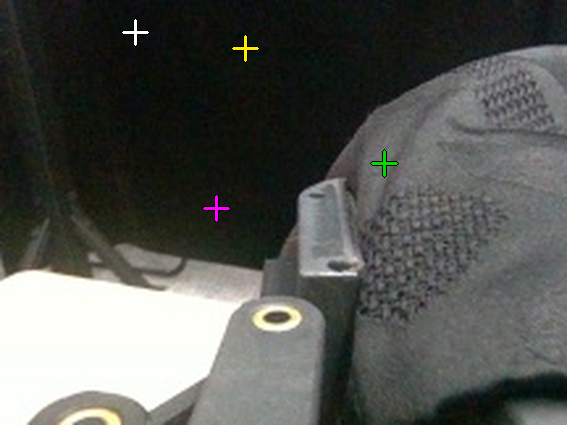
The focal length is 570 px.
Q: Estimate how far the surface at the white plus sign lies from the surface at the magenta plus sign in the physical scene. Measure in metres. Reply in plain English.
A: Just about 0.5m.
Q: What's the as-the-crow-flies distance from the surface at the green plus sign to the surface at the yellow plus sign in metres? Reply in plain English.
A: Somewhere around 1.2m.
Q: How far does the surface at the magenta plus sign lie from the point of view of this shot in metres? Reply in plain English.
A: It's 1.5m away.
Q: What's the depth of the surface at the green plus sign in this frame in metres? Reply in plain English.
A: That's 0.1m.
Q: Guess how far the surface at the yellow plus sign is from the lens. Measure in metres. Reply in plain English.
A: Estimated at 1.3m.
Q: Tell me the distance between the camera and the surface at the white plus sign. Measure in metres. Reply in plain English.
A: 1.3m from the camera.
